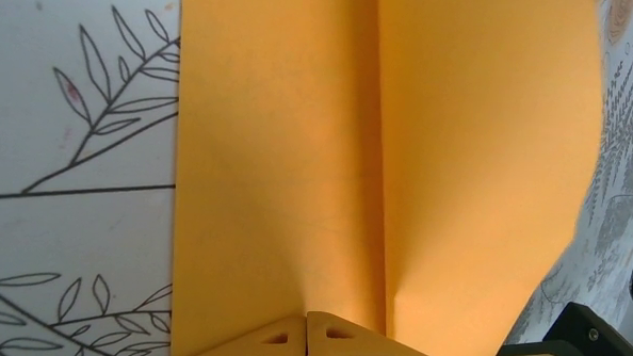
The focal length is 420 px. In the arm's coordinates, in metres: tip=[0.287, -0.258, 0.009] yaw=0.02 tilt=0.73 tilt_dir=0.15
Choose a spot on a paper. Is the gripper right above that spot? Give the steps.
Paper: pixel (285, 229)
Going straight down, the gripper lands at: (301, 331)
Error right in the picture: about -0.004 m
Error up in the picture: about 0.028 m
Picture right, in the arm's axes = (cos(yaw), sin(yaw)) = (cos(0.02), sin(0.02)) = (1.000, 0.020)
Picture up, in the arm's axes = (-sin(yaw), cos(yaw)) = (-0.020, 1.000)
Move = error right * picture right + error up * picture up = -0.004 * (1.000, 0.020) + 0.028 * (-0.020, 1.000) = (-0.005, 0.028) m
Goal = tip + move = (0.287, -0.258) + (-0.005, 0.028) = (0.282, -0.230) m
Length of the move = sqrt((-0.005)^2 + 0.028^2) = 0.028 m
Lined up (within 0.02 m)? 0.028 >= 0.02, so no
